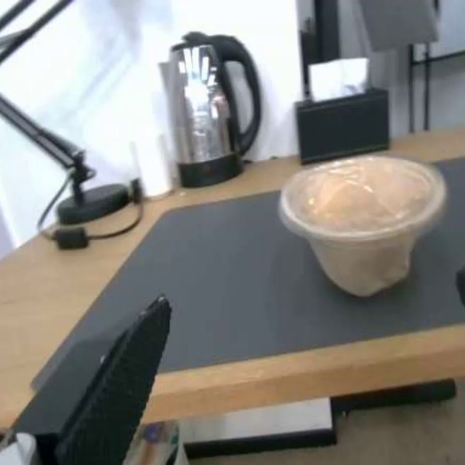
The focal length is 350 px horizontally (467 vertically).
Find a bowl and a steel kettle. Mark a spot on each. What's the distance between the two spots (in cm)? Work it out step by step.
Bowl: pixel (361, 209), depth ≈ 37.9 cm
Steel kettle: pixel (211, 143), depth ≈ 71.8 cm
Gap in the image plane ≈ 27.0 cm
Depth gap = 71.8 − 37.9 = 33.9 cm
Total distance = √(gap in the image plane² + depth gap²) = √(27.0² + 33.9²) = 43.3 cm
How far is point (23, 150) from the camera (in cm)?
87.6
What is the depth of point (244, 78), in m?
0.814
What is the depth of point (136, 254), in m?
0.471
